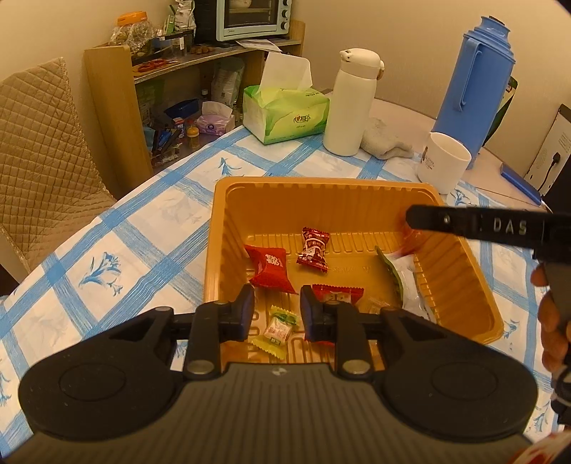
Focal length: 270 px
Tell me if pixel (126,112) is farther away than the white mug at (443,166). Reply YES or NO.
YES
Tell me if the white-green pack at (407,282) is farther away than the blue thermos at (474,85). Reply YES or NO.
NO
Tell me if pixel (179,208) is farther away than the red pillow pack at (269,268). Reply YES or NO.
YES
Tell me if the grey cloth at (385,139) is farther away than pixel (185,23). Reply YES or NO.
NO
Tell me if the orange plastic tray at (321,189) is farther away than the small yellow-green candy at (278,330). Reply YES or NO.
YES
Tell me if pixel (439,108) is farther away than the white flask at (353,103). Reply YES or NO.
YES
